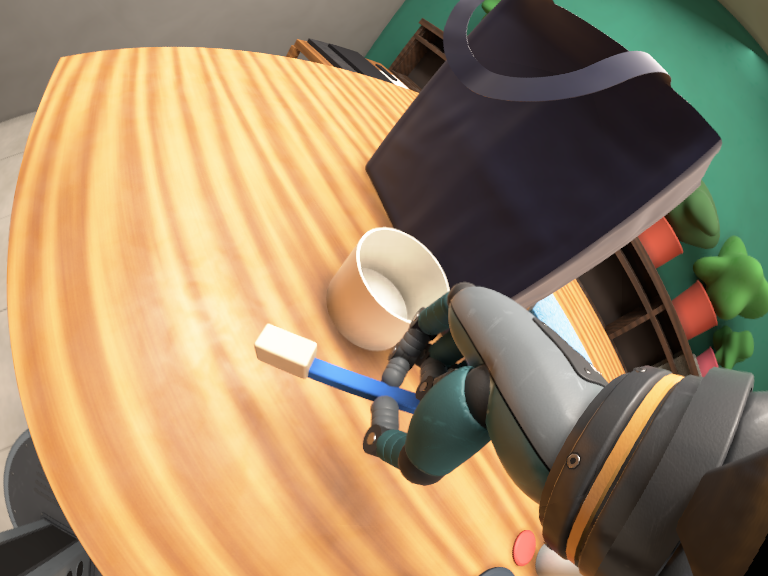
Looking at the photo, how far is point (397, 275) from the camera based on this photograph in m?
0.37

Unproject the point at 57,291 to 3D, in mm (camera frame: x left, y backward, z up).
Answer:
(289, -155, -3)

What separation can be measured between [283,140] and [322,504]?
0.48 meters

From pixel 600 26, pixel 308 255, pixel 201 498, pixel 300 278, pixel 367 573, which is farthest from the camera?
pixel 600 26

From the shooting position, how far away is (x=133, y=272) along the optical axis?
0.21m

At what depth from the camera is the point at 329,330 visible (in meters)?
0.31

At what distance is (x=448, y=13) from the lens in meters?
1.47

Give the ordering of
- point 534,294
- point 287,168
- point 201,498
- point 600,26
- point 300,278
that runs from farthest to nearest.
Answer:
point 600,26 > point 287,168 > point 534,294 > point 300,278 > point 201,498

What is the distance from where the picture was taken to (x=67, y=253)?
0.17 meters

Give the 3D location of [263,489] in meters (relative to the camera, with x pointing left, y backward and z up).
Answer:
(0.096, -0.192, -0.161)

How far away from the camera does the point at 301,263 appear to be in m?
0.33

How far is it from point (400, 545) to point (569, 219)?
0.36 metres

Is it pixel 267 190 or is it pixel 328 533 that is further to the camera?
pixel 267 190

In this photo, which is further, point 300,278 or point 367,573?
point 300,278

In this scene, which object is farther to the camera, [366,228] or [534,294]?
[366,228]

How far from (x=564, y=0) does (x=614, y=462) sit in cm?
222.8

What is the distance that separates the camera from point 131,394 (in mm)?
169

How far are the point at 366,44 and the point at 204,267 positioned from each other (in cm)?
255.7

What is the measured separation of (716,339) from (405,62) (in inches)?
99.84

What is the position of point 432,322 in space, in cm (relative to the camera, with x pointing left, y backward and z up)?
(-2.6, -16.2, -1.9)

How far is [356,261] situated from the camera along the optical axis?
0.27m

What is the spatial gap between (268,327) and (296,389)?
110 millimetres

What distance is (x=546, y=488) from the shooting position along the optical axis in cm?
5.5
